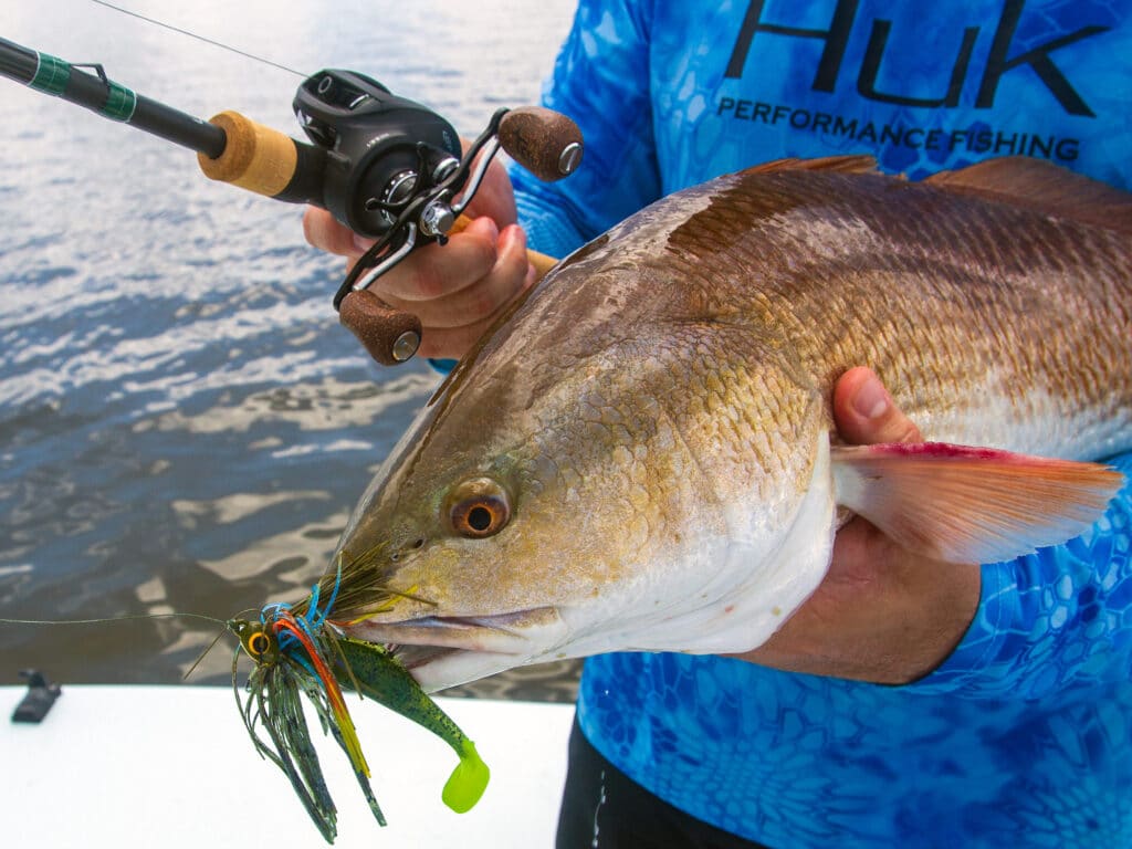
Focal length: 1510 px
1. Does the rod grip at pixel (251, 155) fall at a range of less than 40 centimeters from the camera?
No
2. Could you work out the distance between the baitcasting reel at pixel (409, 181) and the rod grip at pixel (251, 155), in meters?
0.061 meters
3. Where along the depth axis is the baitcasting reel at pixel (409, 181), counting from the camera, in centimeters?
55.9 centimeters
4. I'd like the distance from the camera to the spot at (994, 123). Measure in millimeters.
550 millimeters
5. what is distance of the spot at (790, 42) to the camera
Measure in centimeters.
56.7 centimeters
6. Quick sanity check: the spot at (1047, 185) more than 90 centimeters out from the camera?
No
